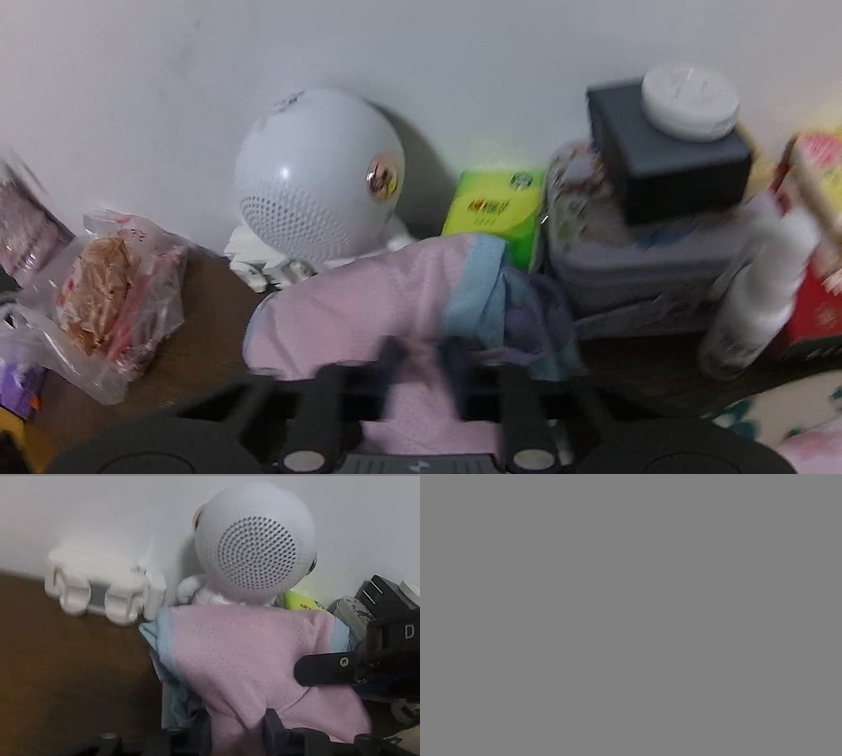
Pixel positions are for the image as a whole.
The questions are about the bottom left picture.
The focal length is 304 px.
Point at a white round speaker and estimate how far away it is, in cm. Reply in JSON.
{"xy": [258, 543], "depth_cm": 16.2}
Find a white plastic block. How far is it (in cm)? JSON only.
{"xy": [100, 588], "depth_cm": 20.0}
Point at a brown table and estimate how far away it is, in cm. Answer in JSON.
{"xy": [19, 669], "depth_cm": 14.6}
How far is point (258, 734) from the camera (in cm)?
13.8
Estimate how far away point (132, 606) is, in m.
0.210
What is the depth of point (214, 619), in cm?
15.9
